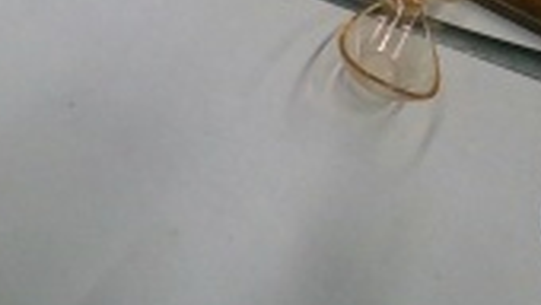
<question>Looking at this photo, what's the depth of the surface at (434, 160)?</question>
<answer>17.6 cm</answer>
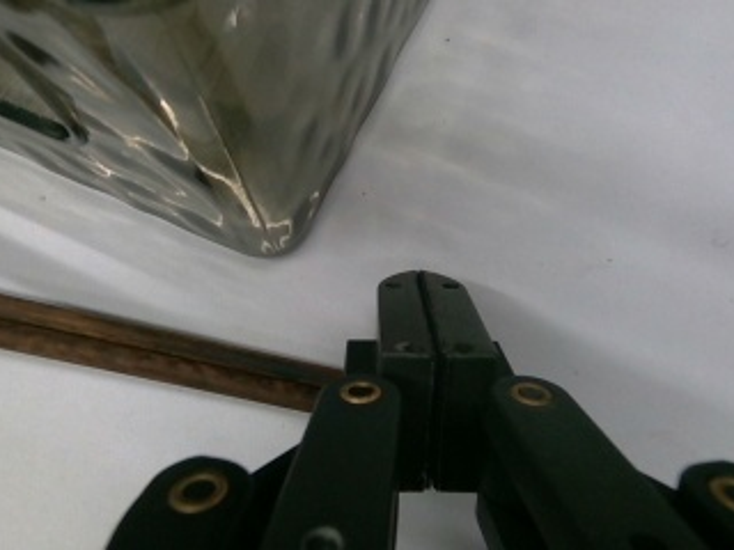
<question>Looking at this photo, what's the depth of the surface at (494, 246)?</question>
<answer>12.0 cm</answer>
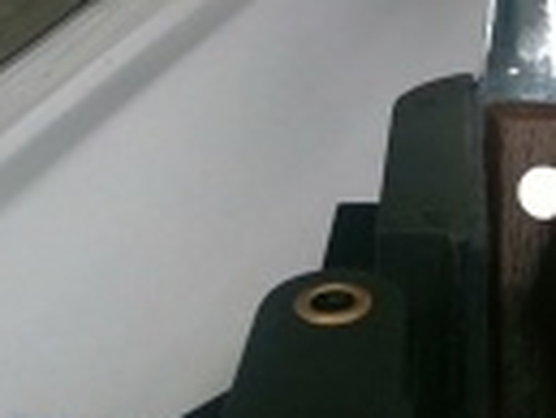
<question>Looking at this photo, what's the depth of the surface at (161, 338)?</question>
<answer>17.9 cm</answer>
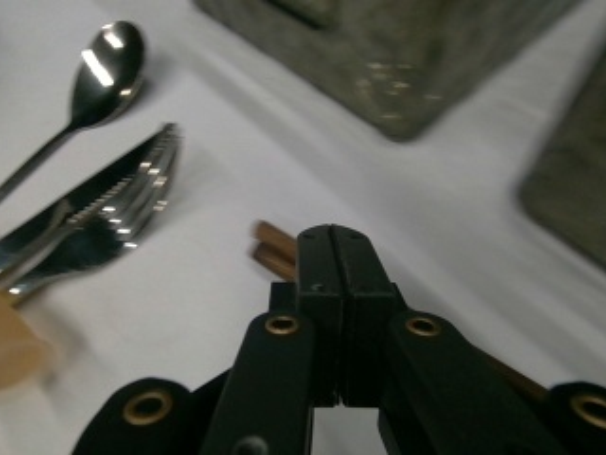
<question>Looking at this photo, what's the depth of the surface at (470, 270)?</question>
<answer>12.6 cm</answer>
